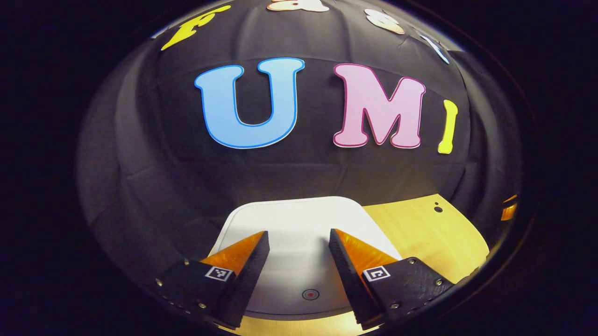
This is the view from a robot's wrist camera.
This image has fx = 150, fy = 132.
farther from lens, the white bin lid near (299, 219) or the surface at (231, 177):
the surface at (231, 177)
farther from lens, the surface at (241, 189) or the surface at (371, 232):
the surface at (241, 189)
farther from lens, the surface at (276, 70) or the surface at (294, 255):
the surface at (276, 70)
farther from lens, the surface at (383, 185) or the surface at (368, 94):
the surface at (383, 185)
